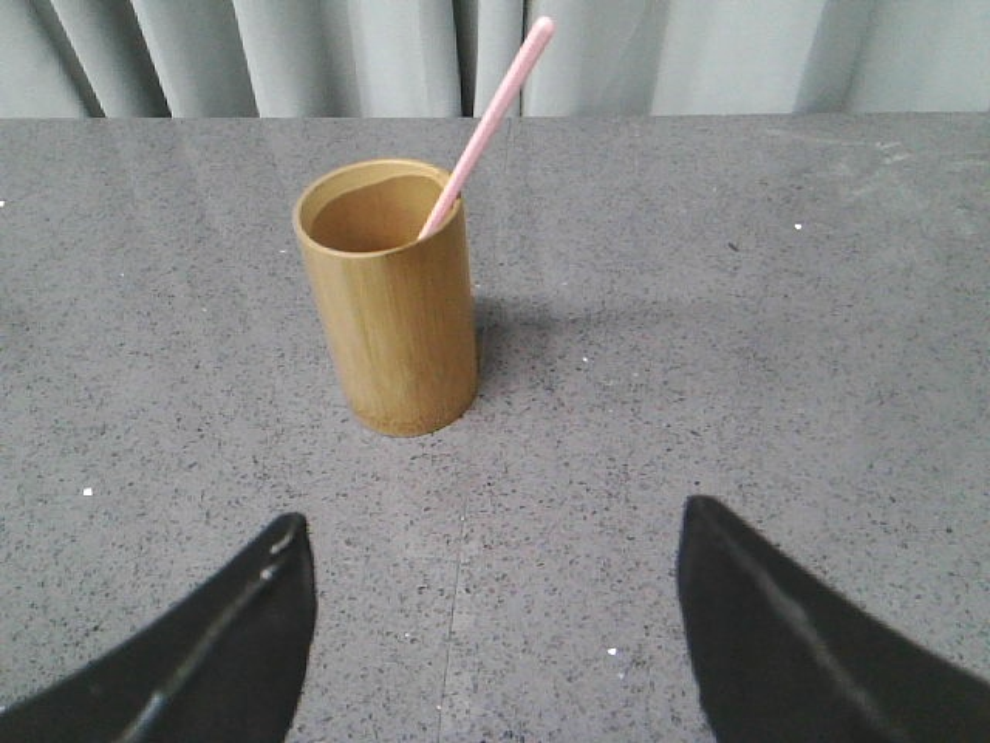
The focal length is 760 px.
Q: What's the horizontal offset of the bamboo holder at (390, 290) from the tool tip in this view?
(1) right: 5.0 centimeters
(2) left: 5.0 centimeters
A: 2
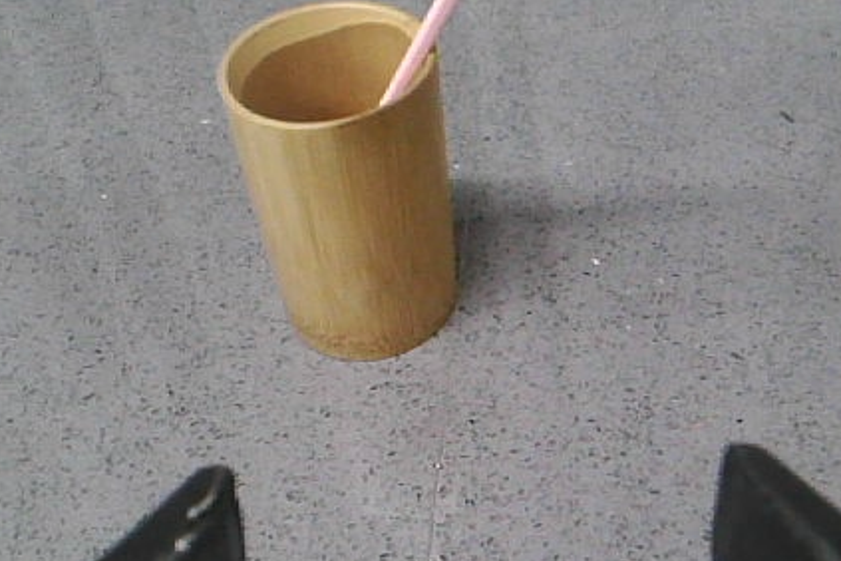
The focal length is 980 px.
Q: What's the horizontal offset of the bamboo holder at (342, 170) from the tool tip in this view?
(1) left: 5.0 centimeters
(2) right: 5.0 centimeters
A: 1
